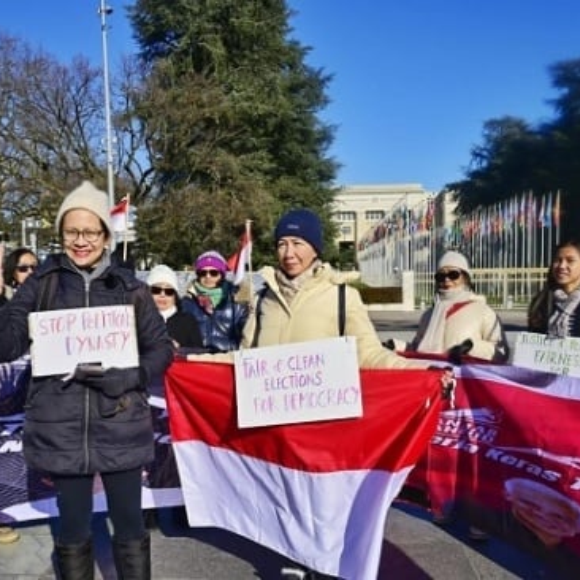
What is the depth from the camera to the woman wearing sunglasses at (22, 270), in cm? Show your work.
Edge pixels: (4, 283), (35, 254)
True size across the view ≈ 33.1 cm
Size in the image = √((35 − 4)² + (283 − 254)²) = 42 px
Focal length ≈ 680 px
Distance = focal length × true size / size in the image = 680 × 33.1 / 42 = 535.9 cm
